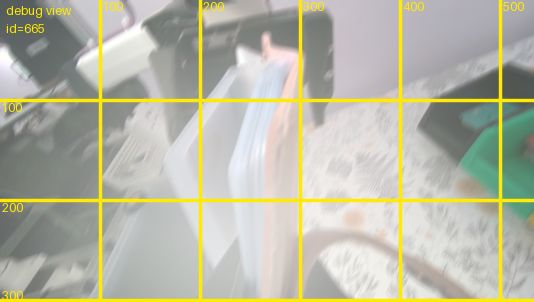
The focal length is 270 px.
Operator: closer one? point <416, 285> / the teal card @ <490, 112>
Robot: point <416, 285>
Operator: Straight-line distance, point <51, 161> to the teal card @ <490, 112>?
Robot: around 246.2 cm
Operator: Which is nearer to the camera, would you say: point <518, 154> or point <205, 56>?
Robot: point <205, 56>
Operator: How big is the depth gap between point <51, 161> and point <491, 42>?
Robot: around 127.8 cm
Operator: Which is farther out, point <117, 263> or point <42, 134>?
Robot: point <42, 134>
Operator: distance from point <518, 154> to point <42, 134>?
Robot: around 351.1 cm
